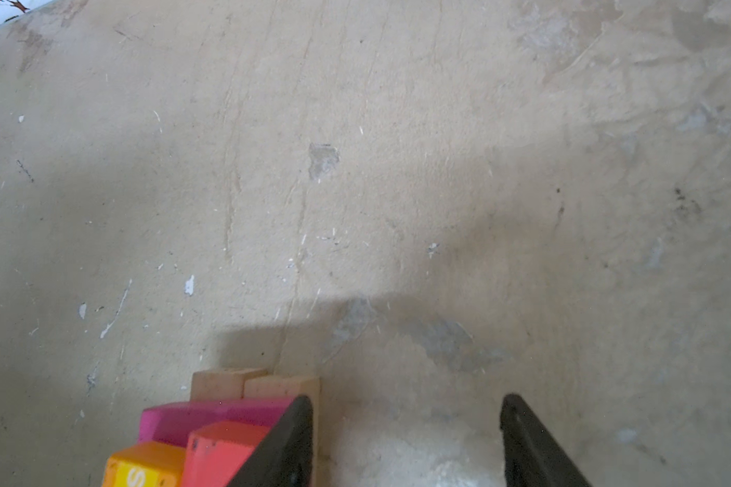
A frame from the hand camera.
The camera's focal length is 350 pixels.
1. To keep a napkin apart from the orange block at pixel (143,472), which side of the photo, right or left, should it be placed on?
right
2. If I rotate the picture 270 degrees clockwise, is the gripper above or below the orange block at pixel (143,472)?
above
3. Pulling the red block at pixel (223,444) to centre it in the picture: is the leading edge its left or right side?
right
4. In the camera image, which side of the red block at pixel (223,444), right or left, is the one nearer the gripper?
right
